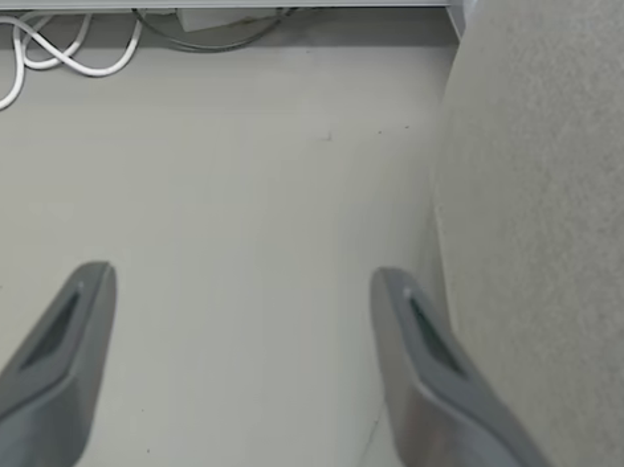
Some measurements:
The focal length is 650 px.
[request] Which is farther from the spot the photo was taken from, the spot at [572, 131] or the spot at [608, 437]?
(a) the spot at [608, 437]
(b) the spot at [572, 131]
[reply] (b)
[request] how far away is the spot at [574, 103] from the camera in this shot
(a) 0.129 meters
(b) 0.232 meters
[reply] (b)
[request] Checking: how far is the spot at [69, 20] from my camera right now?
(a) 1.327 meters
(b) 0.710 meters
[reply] (b)
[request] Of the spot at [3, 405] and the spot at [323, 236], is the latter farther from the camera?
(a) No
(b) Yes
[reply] (b)
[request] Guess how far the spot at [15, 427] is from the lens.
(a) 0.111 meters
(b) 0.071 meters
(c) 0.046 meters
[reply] (b)
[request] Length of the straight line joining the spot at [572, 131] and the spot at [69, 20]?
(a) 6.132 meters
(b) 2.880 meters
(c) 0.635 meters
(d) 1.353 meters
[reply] (c)
